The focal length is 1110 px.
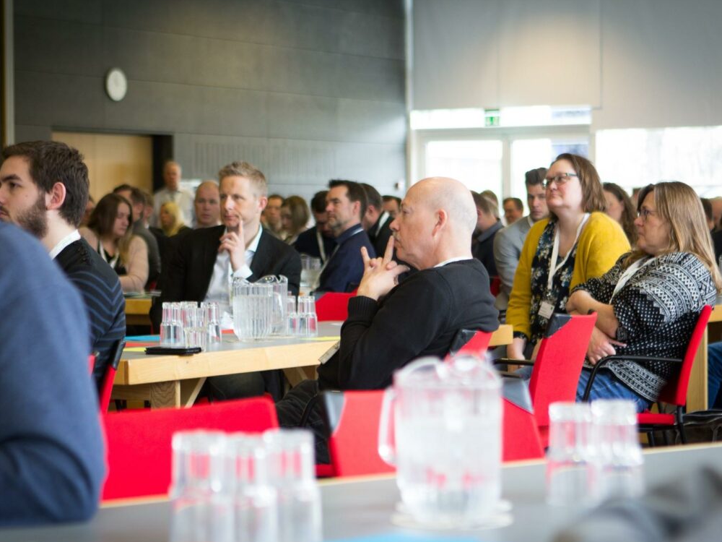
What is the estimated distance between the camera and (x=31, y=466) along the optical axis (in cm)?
142

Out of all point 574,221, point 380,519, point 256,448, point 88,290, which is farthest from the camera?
point 574,221

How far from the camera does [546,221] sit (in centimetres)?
566

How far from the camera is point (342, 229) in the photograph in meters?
8.02

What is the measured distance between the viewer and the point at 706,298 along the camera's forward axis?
459 cm

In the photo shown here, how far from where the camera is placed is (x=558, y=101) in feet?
50.8

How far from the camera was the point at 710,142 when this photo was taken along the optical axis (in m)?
14.6

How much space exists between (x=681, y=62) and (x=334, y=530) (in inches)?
567

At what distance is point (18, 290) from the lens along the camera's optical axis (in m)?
1.51

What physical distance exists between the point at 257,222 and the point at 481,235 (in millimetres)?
3376

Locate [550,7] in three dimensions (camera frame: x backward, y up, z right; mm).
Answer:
(-15460, 3655, 2632)

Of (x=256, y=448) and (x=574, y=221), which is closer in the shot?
(x=256, y=448)

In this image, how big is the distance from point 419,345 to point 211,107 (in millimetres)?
11078

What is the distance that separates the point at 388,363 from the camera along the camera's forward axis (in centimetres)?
321

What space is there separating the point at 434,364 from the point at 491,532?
23 cm

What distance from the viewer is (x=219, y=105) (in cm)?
1398

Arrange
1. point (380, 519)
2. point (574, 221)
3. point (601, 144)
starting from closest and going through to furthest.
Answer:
point (380, 519) < point (574, 221) < point (601, 144)

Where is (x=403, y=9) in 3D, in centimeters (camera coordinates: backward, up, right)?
(-1612, 378, 62)

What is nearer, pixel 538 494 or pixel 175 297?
pixel 538 494

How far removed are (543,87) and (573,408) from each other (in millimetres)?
14443

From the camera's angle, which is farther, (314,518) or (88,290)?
(88,290)

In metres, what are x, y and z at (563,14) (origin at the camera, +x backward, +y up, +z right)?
(-15.39, 3.54, 2.80)

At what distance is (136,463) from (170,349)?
2.08 metres
